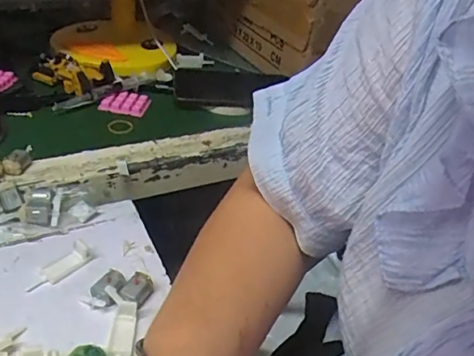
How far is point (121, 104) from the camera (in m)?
0.652
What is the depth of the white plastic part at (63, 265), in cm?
42.1
